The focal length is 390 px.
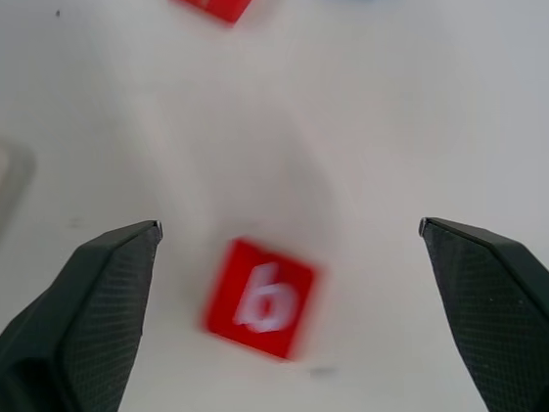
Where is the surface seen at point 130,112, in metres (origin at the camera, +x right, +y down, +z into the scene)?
(-0.065, -0.042, 0.172)

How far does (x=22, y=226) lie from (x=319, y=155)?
0.418 feet

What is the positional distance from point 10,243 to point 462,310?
0.165 metres

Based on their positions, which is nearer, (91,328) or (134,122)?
(91,328)

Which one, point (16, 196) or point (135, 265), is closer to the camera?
point (135, 265)

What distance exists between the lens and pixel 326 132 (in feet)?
0.564

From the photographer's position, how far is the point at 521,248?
0.242 ft

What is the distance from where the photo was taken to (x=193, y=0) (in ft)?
0.578

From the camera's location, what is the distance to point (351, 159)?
169mm

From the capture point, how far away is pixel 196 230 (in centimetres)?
15.7

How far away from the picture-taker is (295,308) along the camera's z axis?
0.472 ft

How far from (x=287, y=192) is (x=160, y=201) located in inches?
2.10

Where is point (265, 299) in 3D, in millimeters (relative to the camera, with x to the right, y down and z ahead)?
(-3, 35, 145)

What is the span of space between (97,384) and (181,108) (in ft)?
0.429

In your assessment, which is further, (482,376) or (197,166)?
(197,166)

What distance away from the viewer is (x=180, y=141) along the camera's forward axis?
17.0cm

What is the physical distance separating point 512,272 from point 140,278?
7.6 cm

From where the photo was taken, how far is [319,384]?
137 mm

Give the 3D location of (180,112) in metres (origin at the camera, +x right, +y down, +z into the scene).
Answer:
(-0.042, -0.042, 0.173)

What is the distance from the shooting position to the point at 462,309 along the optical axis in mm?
84

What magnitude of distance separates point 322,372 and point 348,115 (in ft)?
0.352
